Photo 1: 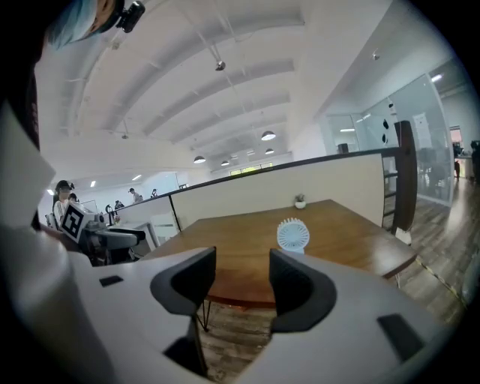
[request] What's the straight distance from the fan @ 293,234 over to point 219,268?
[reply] 24.9 centimetres
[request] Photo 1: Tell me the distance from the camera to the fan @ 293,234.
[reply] 21.9 centimetres
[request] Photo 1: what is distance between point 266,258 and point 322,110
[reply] 340.2 centimetres
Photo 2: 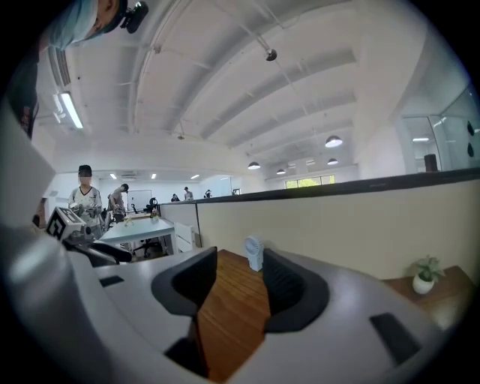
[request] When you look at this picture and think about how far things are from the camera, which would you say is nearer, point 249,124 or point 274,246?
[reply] point 274,246
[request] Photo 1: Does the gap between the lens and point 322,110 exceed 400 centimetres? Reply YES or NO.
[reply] NO
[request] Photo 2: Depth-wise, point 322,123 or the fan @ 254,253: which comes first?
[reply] the fan @ 254,253
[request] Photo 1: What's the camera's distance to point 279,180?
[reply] 69.7 centimetres
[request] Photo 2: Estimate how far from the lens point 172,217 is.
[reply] 131.3 centimetres
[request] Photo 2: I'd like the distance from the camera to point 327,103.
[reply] 245.1 centimetres
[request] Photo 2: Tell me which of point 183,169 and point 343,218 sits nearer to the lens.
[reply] point 343,218
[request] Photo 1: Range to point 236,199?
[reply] 79.9 centimetres
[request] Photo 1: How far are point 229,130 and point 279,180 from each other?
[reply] 512.9 centimetres
